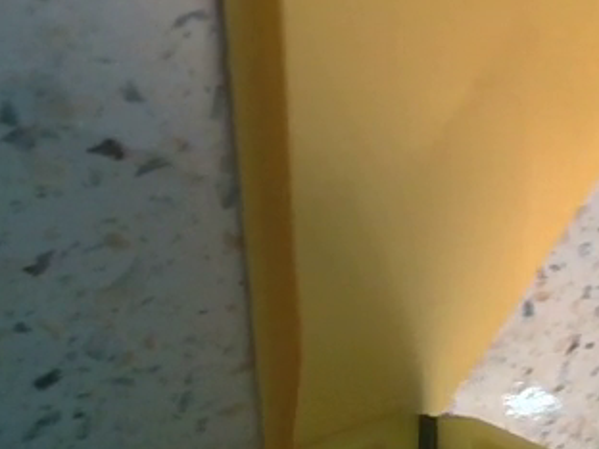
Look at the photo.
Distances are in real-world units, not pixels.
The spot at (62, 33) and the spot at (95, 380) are 0.032 m apart.
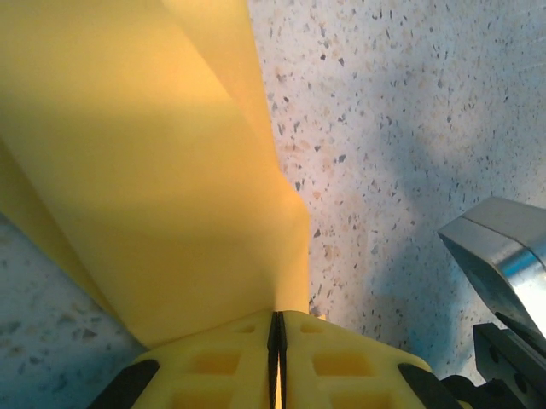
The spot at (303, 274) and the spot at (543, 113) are 0.253 m apart.
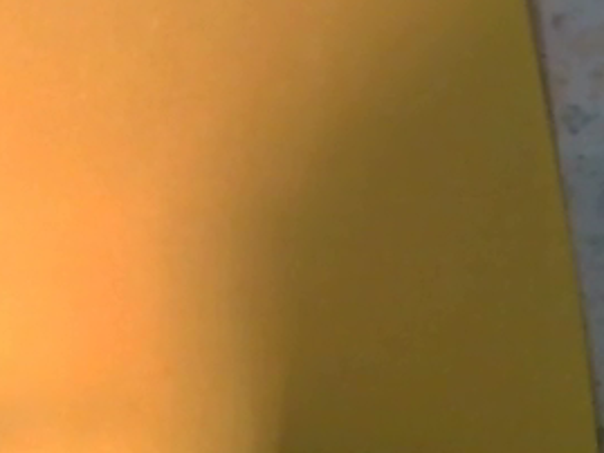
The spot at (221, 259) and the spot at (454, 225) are 0.025 m apart.
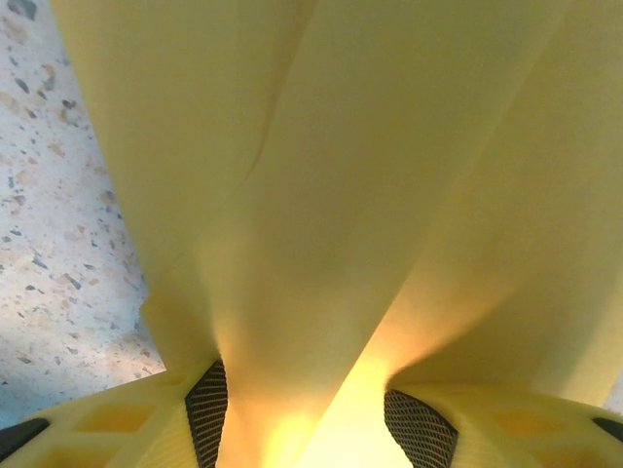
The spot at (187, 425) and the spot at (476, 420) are 0.050 m apart.
